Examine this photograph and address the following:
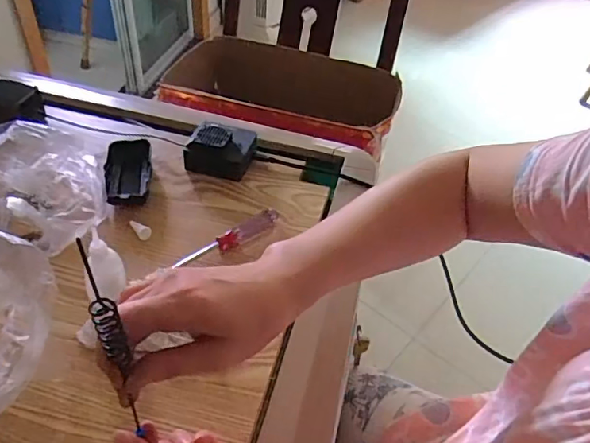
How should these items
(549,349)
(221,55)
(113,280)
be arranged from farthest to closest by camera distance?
1. (221,55)
2. (113,280)
3. (549,349)

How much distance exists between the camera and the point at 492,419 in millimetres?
423

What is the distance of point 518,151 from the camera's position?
0.406 meters

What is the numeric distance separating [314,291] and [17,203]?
0.953 ft

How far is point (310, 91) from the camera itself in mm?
1038

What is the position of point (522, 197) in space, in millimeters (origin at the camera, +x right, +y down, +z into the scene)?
(159, -17, 352)

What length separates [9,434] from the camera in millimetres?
404

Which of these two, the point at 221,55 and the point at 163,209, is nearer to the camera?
the point at 163,209

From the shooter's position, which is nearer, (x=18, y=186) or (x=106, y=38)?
(x=18, y=186)

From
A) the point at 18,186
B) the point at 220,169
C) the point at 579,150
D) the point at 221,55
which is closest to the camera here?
the point at 579,150

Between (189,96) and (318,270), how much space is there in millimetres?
593

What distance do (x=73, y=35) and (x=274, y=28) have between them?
1.034 metres

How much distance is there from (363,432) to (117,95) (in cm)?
59.4

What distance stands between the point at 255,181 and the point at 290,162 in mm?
63

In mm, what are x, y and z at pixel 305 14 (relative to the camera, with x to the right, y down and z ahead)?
(24, -485, 1181)

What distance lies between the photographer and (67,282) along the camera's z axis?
51.4 cm

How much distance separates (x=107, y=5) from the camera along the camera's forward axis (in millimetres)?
2269

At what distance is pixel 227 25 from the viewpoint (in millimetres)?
2460

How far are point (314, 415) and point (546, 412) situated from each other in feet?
1.745

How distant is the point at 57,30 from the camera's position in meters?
2.311

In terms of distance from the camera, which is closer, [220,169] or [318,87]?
[220,169]

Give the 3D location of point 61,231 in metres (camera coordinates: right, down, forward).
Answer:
(-0.226, 0.009, 0.494)

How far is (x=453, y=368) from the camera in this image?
136.7 cm
